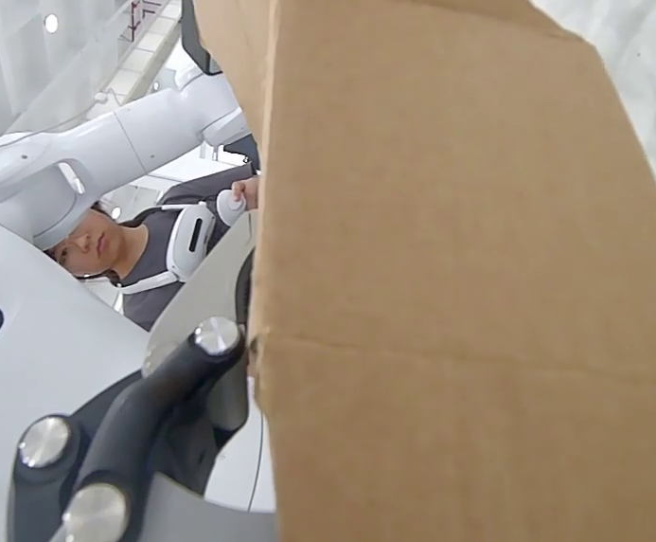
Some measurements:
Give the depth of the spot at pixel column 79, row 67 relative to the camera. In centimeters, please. ~548.5 cm.
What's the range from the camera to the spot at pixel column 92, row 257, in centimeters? ~82.5 cm.
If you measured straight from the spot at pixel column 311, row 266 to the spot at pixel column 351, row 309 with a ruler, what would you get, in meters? ~0.009 m.
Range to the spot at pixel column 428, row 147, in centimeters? ~8.0 cm.
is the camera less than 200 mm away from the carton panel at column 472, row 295 Yes.
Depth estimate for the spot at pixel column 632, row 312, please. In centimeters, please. ~7.6 cm.
